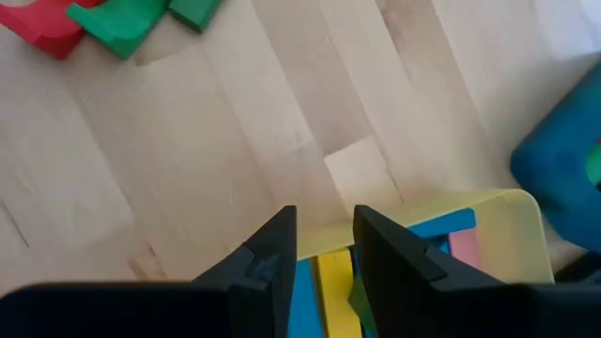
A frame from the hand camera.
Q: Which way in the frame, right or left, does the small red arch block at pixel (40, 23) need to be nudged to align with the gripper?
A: Right.
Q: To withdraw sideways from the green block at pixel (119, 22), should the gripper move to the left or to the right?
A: Right.
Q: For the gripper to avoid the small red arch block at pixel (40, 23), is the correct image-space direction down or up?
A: Down.
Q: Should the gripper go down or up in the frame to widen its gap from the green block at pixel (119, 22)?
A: Down.
